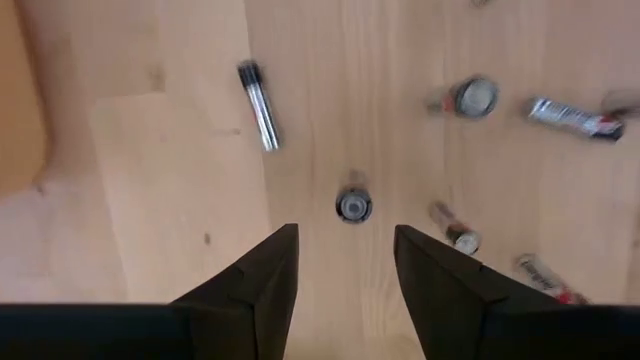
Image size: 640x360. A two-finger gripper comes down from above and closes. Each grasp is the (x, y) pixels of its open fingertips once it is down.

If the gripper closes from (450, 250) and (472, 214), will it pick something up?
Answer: Yes

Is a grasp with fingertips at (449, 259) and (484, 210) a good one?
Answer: Yes

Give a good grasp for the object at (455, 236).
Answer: [[445, 256], [477, 208]]

